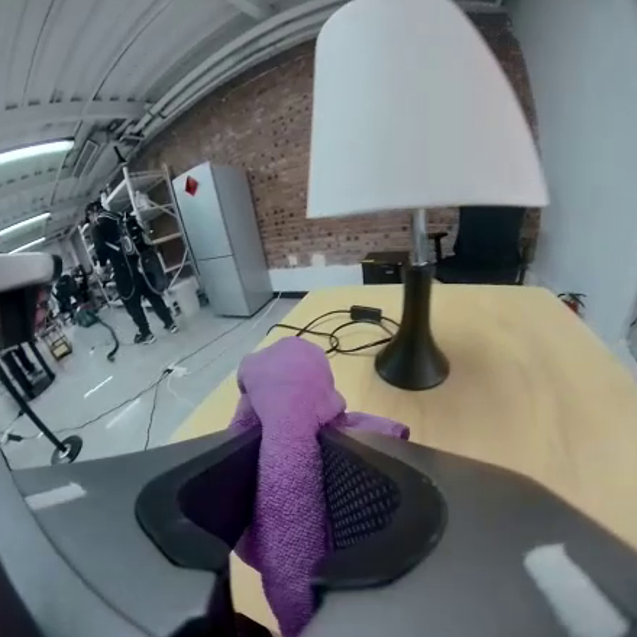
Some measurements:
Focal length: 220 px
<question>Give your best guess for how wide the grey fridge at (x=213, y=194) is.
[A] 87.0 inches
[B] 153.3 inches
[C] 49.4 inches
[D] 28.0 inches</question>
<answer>D</answer>
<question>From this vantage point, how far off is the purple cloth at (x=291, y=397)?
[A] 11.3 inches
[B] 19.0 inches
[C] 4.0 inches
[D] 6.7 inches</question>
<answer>C</answer>
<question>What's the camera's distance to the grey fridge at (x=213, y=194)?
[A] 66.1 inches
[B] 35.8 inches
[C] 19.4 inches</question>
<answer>A</answer>
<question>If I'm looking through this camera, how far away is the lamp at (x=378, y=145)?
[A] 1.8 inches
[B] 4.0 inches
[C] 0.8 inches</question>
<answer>B</answer>
